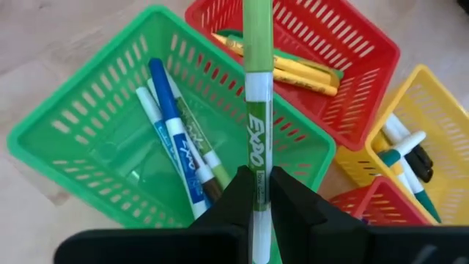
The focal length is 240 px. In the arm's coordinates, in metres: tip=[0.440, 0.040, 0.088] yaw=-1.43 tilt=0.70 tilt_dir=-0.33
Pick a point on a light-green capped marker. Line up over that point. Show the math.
Light-green capped marker: at (257, 110)
Spot straight below the gripper: (219, 183)
Error right in the image ≈ -0.011 m, after correcting for the viewing angle (in raw pixels, the point is right of the landing spot)
Error up in the image ≈ 0.021 m
Image right, in the arm's axes = (cos(yaw), sin(yaw)) = (cos(-1.43), sin(-1.43)) = (0.140, -0.990)
Image up, in the arm's axes = (-sin(yaw), cos(yaw)) = (0.990, 0.140)
Move = error right × image right + error up × image up = -0.011 × (0.140, -0.990) + 0.021 × (0.990, 0.140) = (0.019, 0.014) m
New position = tip + move = (0.440, 0.040) + (0.019, 0.014) = (0.459, 0.054) m
Distance to move = √(0.019² + 0.014²) = 0.024 m
Lined up before the move (within 0.02 m)? 0.024 ≥ 0.02, so no
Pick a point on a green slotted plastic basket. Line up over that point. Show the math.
Green slotted plastic basket: at (69, 120)
Spot straight below the gripper: (219, 183)
Error right in the image ≈ -0.091 m
Error up in the image ≈ 0.031 m
Image right, in the arm's axes = (cos(yaw), sin(yaw)) = (cos(-1.43), sin(-1.43)) = (0.140, -0.990)
Image up, in the arm's axes = (-sin(yaw), cos(yaw)) = (0.990, 0.140)
Move = error right × image right + error up × image up = -0.091 × (0.140, -0.990) + 0.031 × (0.990, 0.140) = (0.018, 0.094) m
New position = tip + move = (0.440, 0.040) + (0.018, 0.094) = (0.458, 0.134) m
Distance to move = √(0.018² + 0.094²) = 0.096 m
Lined up before the move (within 0.02 m)? 0.096 ≥ 0.02, so no
